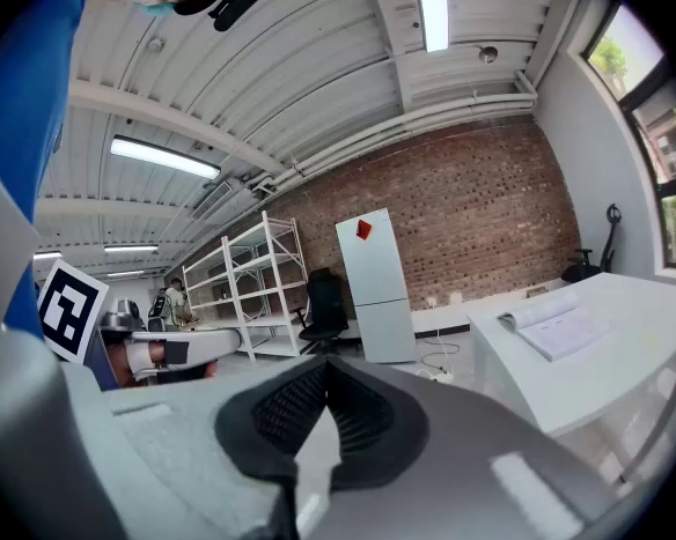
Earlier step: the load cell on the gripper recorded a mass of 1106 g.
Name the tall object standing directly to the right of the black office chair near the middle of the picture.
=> A white refrigerator
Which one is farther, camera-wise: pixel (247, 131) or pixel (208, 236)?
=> pixel (208, 236)
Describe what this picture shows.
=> A fisheye view past a dark gripper shows a workshop-like room with a brick wall, white shelves, a fridge, office chairs and a white table.
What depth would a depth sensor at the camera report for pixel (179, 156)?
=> about 1.19 m
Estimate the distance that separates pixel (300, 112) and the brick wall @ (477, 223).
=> about 2.42 m
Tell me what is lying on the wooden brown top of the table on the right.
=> The tabletop is white; an open book lies on it.
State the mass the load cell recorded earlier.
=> 1106 g
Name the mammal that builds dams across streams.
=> The beaver
